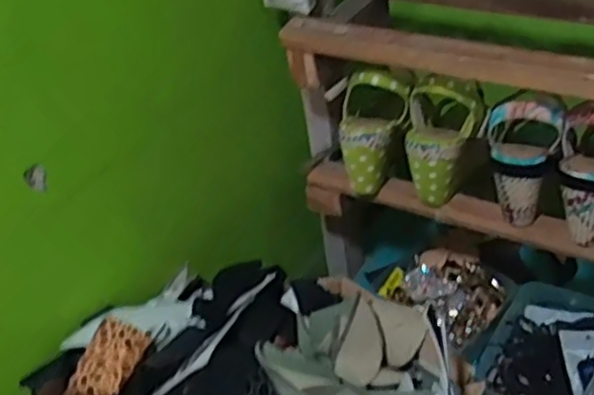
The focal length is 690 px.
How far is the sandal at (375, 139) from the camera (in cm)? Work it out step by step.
Opposite edges: (382, 67), (360, 196)
True size ≈ 15.0 cm
Apparent size = √((382 − 360)² + (196 − 67)²) = 131 px
Depth = focal length × true size / apparent size = 690 × 15.0 / 131 = 79.0 cm
